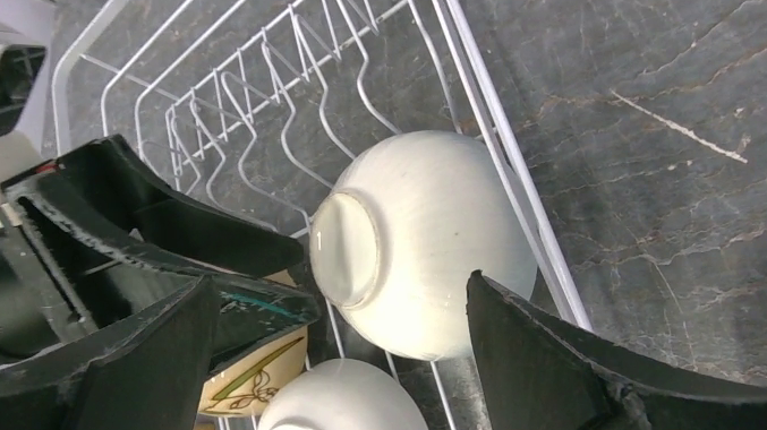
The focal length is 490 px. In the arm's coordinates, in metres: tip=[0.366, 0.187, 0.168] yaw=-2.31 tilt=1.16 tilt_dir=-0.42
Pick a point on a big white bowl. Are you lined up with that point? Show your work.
Big white bowl: pixel (414, 221)
Spot straight below the gripper: (433, 293)
Offset right in the picture ≈ -0.005 m
Offset up in the picture ≈ 0.029 m
Picture right, in the arm's axes = (cos(yaw), sin(yaw)) = (cos(-2.31), sin(-2.31)) = (-0.674, -0.739)
Picture up, in the arm's axes = (-sin(yaw), cos(yaw)) = (0.739, -0.674)
Move = offset right × picture right + offset up × picture up = -0.005 × (-0.674, -0.739) + 0.029 × (0.739, -0.674) = (0.025, -0.016) m
Target = tip + move = (0.366, 0.187) + (0.025, -0.016) = (0.391, 0.171) m
Distance to move = √(0.025² + (-0.016)²) = 0.030 m
Lined up (within 0.02 m)? 0.030 ≥ 0.02, so no
